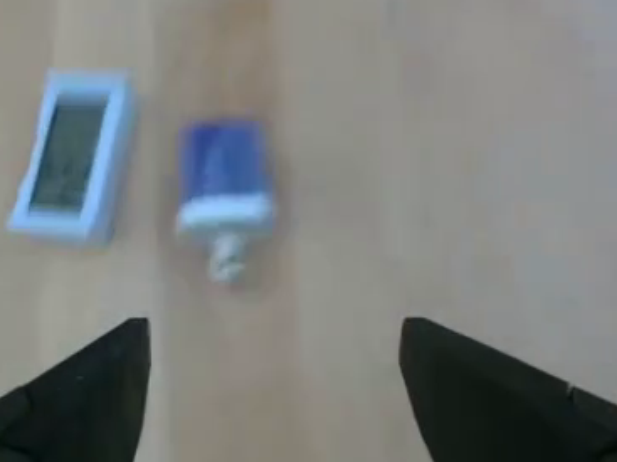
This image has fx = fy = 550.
Range to point 522,202 (mm)? Reply in plain English.

That's 186 mm.

What is the distance between point 522,202 and point 370,373, measured point to point (mm)? Reply in plain English.

Best guess: 73 mm.

Say the depth of point 567,432. I need it in mm. Reply in plain English.

Close to 67 mm.

hey which is further back, point 522,293 or point 313,31
Reply in plain English.

Looks like point 313,31.

If I'm looking through this camera, how far away is point 116,244 (mm)? Reply in plain English.

190 mm, roughly.

